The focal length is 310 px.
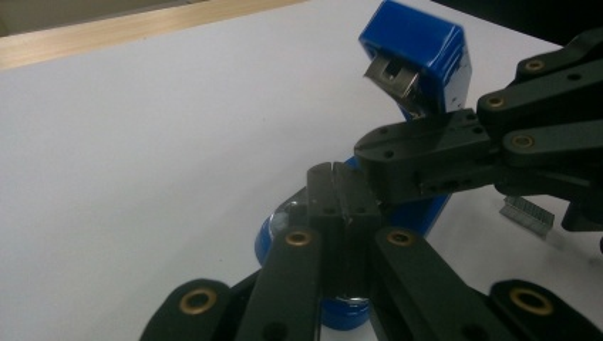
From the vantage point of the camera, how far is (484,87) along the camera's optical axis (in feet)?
0.93

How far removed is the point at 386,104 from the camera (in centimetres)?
23.6

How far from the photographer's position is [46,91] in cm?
18.7

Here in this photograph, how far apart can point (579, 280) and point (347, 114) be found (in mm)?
155

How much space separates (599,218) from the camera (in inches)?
3.35

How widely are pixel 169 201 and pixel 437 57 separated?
4.94 inches

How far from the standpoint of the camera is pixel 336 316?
11.3 centimetres

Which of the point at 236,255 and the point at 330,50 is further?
the point at 330,50

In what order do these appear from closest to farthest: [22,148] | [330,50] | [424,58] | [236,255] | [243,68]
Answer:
[424,58] < [236,255] < [22,148] < [243,68] < [330,50]

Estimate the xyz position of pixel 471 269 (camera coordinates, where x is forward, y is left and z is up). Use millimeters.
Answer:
(144, -81, -47)

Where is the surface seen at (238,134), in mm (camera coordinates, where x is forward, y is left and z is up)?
(186, 37, 22)

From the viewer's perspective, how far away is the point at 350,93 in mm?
239

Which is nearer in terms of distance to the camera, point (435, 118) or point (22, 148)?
point (435, 118)

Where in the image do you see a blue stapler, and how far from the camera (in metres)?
[418, 53], 0.087 metres

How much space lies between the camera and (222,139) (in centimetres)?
18.0

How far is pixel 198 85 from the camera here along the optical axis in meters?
0.21

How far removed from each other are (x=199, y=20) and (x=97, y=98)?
19.3 cm

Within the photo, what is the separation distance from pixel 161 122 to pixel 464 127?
0.527 feet
